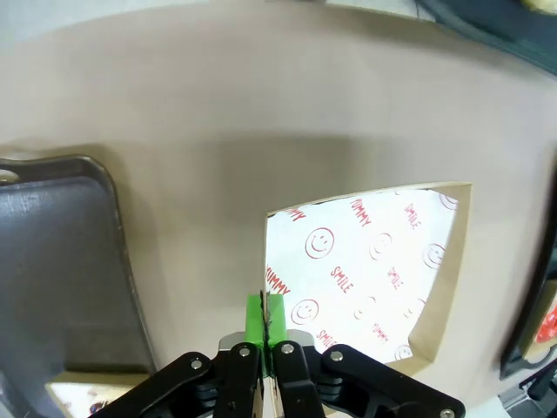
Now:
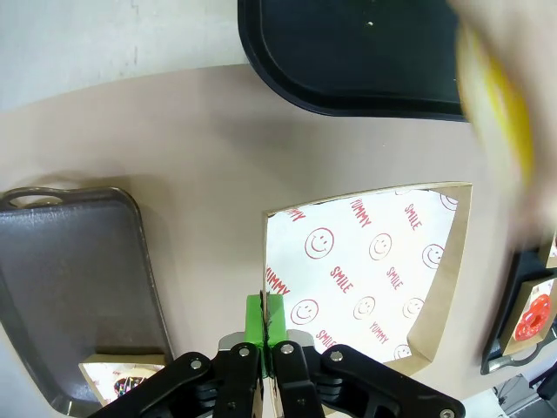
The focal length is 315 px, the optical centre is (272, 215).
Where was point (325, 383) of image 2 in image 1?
on the gripper
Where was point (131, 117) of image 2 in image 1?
[111, 66]
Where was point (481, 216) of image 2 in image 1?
[514, 206]
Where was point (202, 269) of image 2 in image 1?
[197, 268]
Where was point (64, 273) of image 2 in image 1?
[23, 273]
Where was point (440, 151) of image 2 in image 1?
[479, 130]
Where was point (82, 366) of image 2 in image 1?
[49, 386]
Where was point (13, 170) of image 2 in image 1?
out of view
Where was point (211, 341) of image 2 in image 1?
hidden
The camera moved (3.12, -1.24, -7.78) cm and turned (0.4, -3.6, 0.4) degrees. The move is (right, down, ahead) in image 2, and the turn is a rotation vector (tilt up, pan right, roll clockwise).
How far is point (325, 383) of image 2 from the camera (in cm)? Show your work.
Match in image 1: it moves with the camera, so can't triangulate
Depth by eye ≈ 9.1 cm
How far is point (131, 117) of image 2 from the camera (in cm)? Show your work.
Match in image 1: (111, 66)
Lens distortion: too large to triangulate
Depth by eye ≈ 28.9 cm
